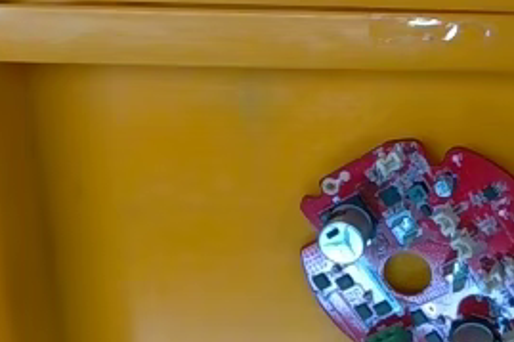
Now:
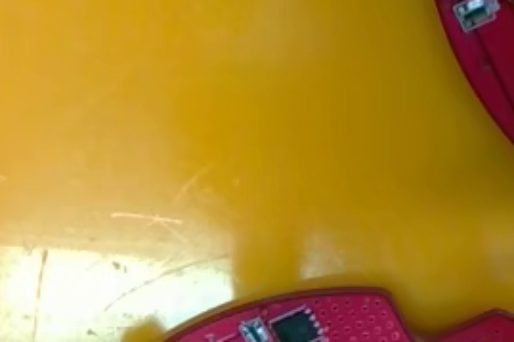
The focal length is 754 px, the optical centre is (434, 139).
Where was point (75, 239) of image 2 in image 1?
out of view
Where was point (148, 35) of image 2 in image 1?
[221, 307]
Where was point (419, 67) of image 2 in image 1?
[312, 312]
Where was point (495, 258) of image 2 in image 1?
out of view
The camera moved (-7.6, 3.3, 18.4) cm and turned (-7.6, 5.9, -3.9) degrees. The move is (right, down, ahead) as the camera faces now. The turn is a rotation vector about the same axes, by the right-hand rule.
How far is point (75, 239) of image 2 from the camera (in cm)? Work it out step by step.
Same point in image 1: out of view, so can't triangulate
Depth ~ 10.6 cm
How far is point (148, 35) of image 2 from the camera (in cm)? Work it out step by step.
Same point in image 1: (221, 307)
Lens distortion: small
With the camera's turn undone = (221, 307) rotated by (7.6, -5.9, 3.9) degrees = (132, 191)
Disparity in y = 191 - 35 = 156 px
Pixels from centre = 191 - 139 = 52 px
Depth = (focal length * move down - pixels from centre * move ahead) / disparity = (754 * 3.3 - 52 * 18.4) / 156 = (2488.2 - 956.8) / 156 = 1531.4 / 156 = 9.8 cm
